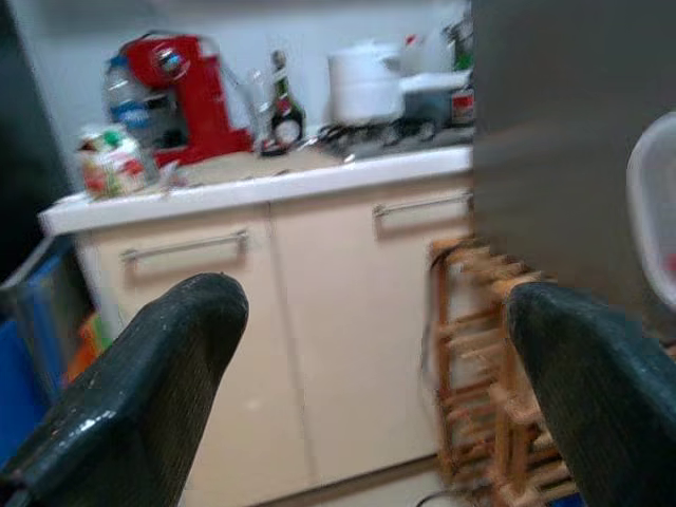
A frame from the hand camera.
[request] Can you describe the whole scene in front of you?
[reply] I'm looking at a slightly blurry kitchen with a pale counter above cream-coloured cabinets. Several kitchen items, including an appliance, bottles and cookware, stand along the counter. A wooden rack is on the right, and my two dark gripper fingers are in the foreground.
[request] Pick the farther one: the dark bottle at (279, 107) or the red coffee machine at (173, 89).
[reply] the dark bottle
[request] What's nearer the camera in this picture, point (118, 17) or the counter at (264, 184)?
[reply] Closer: the counter at (264, 184)
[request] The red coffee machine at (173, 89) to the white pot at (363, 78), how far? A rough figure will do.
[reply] Looks like 0.40 m.
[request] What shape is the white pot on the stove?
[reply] Roughly cylindrical
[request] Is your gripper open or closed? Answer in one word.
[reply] Open
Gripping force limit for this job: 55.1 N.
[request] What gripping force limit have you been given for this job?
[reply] My gripping force limit for this job is 55.1 N.
